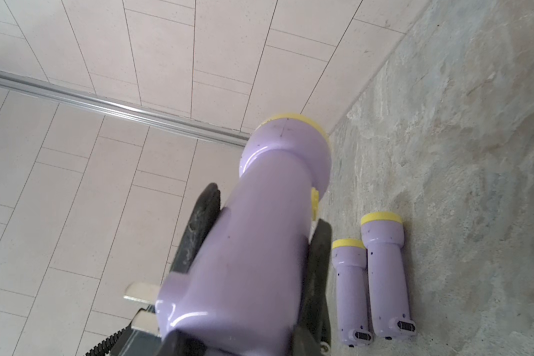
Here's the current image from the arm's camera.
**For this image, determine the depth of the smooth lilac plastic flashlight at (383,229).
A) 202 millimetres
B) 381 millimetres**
B) 381 millimetres

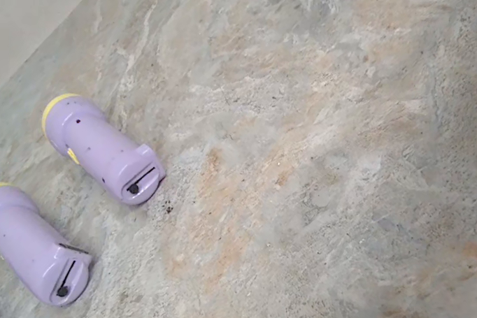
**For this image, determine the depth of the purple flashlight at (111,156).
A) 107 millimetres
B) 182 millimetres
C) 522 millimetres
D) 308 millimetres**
D) 308 millimetres

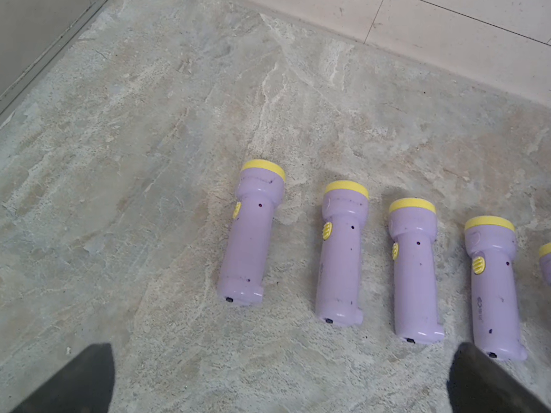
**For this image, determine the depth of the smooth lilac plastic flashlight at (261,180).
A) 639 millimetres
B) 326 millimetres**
B) 326 millimetres

